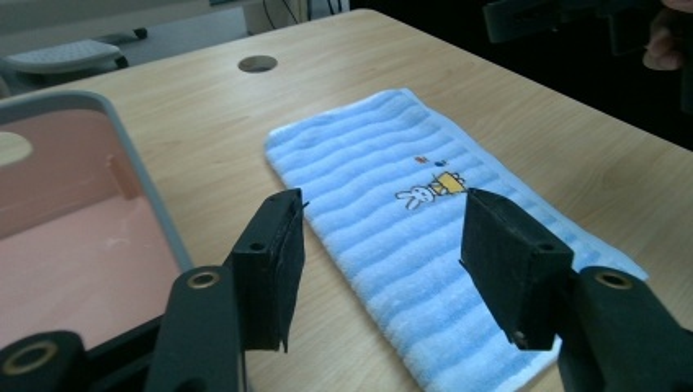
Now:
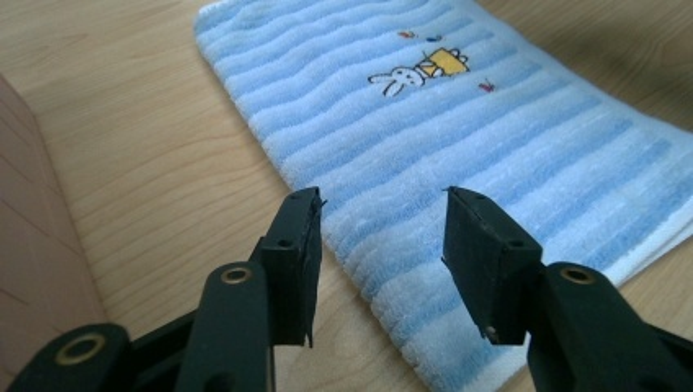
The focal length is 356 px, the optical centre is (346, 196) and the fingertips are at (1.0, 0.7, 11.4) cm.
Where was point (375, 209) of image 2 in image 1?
[404, 293]
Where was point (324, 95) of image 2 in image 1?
[364, 205]
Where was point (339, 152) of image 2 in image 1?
[378, 251]
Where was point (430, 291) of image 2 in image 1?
[442, 351]
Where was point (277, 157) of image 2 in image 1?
[334, 252]
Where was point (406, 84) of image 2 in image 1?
[421, 200]
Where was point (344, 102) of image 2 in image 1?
[379, 212]
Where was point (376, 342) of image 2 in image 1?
[407, 384]
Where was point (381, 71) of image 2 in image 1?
[404, 189]
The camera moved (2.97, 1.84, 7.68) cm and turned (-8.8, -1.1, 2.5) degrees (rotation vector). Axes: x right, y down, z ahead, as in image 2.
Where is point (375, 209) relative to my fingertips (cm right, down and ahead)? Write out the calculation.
Same point in image 1: (404, 293)
Lens distortion: small
With the camera's turn undone = (404, 293) rotated by (8.8, 1.1, -2.5) degrees = (412, 234)
Disparity in x = 412 − 375 = 37 px
Pixels from centre = 412 − 346 = 66 px
Depth = (focal length × move right − pixels from centre × move ahead) ÷ disparity = (356 × 2.97 − 66 × 7.68) ÷ 37 = (1057.32 − 506.88) ÷ 37 = 550.44 ÷ 37 = 14.9 cm
Right of the camera = (x − centre x) × depth ÷ focal length = (375 − 346) × 14.9 ÷ 356 = 1.2 cm
Down from the camera = (y − centre y) × depth ÷ focal length = (209 − 196) × 14.9 ÷ 356 = 0.5 cm
From the fingertips = (right, down, depth) − fingertips = (1.2, 0.5, 14.9) − (1.0, 0.7, 11.4) = (0.2, -0.2, 3.5) cm
Between the fingers? no
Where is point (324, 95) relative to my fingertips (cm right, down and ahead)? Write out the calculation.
Same point in image 1: (364, 205)
Lens distortion: small
With the camera's turn undone = (364, 205) rotated by (8.8, 1.1, -2.5) degrees = (370, 149)
Disparity in y = 149 − 95 = 54 px
Pixels from centre = 149 − 196 = -47 px
Depth = (focal length × move down − pixels from centre × move ahead) ÷ disparity = (356 × 1.84 − (-47) × 7.68) ÷ 54 = (655.04 − (-360.96)) ÷ 54 = 1016 ÷ 54 = 18.8 cm
Right of the camera = (x − centre x) × depth ÷ focal length = (324 − 346) × 18.8 ÷ 356 = -1.2 cm
Down from the camera = (y − centre y) × depth ÷ focal length = (95 − 196) × 18.8 ÷ 356 = -5.3 cm
From the fingertips = (right, down, depth) − fingertips = (-1.2, -5.3, 18.8) − (1.0, 0.7, 11.4) = (-2.2, -6.0, 7.4) cm
Between the fingers? no
